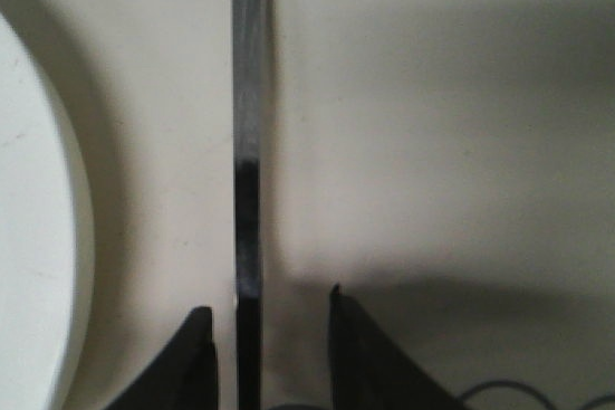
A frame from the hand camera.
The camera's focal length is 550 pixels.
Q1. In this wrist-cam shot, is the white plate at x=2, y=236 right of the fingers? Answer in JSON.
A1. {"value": false}

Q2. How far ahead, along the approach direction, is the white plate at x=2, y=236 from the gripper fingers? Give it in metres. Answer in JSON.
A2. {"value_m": 0.05}

